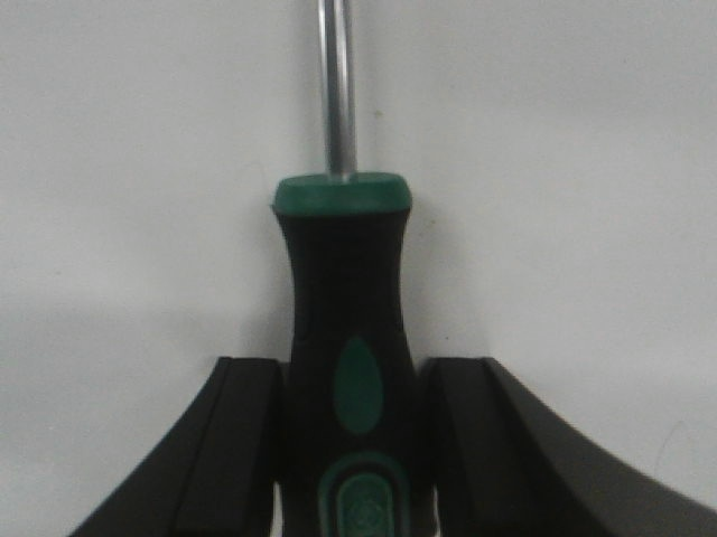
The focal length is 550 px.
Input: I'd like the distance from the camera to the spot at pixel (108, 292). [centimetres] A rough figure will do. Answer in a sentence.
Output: The depth at the spot at pixel (108, 292) is 12 cm.
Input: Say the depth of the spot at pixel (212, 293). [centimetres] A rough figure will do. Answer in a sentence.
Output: In this image, the depth of the spot at pixel (212, 293) is roughly 12 cm.
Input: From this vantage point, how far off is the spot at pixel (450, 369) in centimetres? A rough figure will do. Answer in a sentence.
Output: The spot at pixel (450, 369) lies at roughly 10 cm from the camera.
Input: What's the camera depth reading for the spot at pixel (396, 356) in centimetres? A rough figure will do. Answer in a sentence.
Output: Relative to the camera, the spot at pixel (396, 356) sits at a depth of 10 cm.
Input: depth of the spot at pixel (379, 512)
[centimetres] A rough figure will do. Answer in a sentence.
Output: Looking through the camera, the spot at pixel (379, 512) is about 10 cm away.
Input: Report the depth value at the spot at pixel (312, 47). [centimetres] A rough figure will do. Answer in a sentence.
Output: Seen from the camera, the spot at pixel (312, 47) lies at a depth of 11 cm.
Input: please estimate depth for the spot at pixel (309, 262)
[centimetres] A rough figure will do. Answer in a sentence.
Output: The spot at pixel (309, 262) is at a depth of 10 cm.
